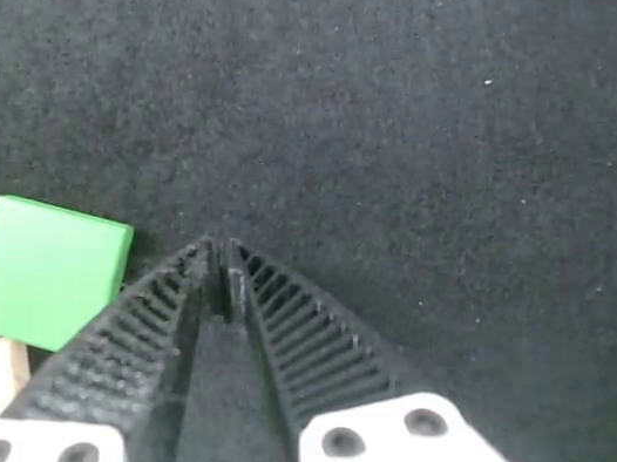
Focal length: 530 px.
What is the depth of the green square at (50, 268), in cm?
13.7
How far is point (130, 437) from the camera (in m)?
0.075
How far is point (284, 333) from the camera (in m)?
0.098
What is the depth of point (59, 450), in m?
0.072
